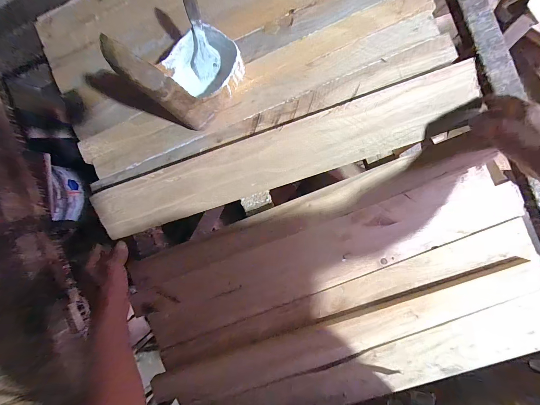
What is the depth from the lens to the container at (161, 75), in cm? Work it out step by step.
Edges: (101, 33), (212, 118)
Physical size parallel to the image plane ≈ 20.6 cm
Size in pixels = √((212 − 101)² + (118 − 33)²) = 140 px
Focal length ≈ 240 px
Distance from the camera = focal length × physical size / size in pixels = 240 × 20.6 / 140 = 35.3 cm
